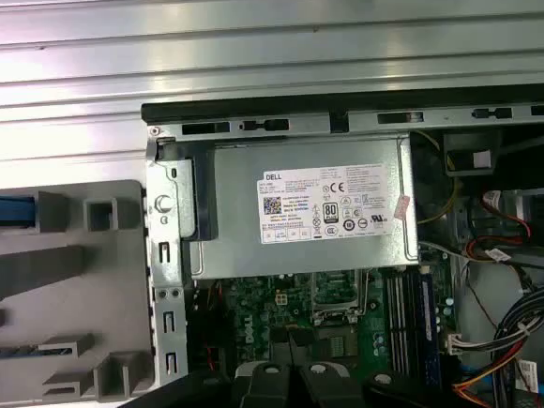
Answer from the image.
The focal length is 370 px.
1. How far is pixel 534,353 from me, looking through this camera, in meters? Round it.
0.39 m.
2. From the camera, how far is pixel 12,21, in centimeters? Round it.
37 cm.
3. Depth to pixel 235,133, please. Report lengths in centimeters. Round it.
21 cm.
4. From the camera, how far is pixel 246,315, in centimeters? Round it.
36 cm.
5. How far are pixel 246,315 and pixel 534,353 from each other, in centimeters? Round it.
30 cm.
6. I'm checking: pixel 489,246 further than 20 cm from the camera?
Yep.
